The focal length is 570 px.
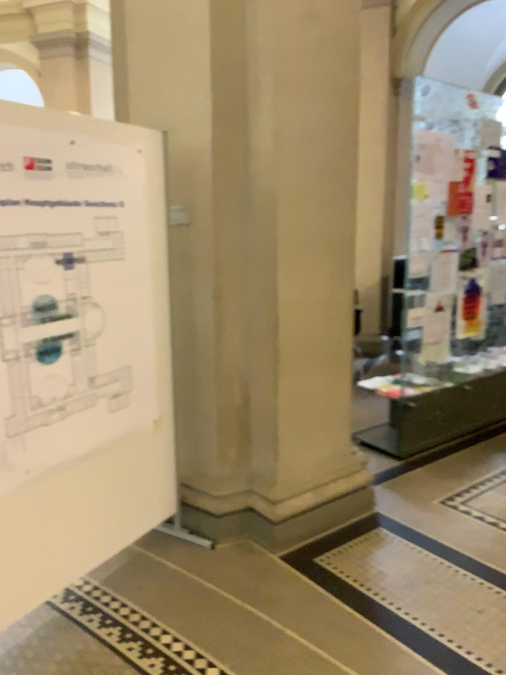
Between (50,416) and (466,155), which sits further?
(466,155)

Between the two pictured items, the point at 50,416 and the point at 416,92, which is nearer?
the point at 50,416

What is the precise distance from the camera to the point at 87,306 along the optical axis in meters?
2.19

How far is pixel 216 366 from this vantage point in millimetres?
2771

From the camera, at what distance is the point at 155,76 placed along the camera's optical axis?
270 centimetres

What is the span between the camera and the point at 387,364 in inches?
175

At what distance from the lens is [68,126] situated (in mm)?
2043

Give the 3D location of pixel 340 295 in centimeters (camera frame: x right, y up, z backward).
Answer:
(43, 20, -283)

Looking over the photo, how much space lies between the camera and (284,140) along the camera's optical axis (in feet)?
8.24

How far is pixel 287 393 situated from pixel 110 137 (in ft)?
4.49

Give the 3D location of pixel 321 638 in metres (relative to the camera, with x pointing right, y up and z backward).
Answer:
(0.25, -1.14, -2.13)

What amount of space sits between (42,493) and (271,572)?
108 centimetres

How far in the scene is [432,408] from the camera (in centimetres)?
392

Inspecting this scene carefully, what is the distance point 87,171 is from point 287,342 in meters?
1.16

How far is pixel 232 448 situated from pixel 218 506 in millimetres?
292

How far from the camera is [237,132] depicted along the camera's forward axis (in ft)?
8.53

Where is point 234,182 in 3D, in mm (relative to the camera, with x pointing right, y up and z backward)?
(-90, 711, -2633)

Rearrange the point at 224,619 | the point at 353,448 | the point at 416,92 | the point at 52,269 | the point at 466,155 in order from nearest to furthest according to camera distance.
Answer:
the point at 52,269 < the point at 224,619 < the point at 353,448 < the point at 416,92 < the point at 466,155

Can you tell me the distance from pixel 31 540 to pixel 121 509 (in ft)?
1.52

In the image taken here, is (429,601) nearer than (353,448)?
Yes

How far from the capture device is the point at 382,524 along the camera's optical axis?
9.63ft

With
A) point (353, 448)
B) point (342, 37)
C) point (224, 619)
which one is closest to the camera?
point (224, 619)

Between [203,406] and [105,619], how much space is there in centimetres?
102
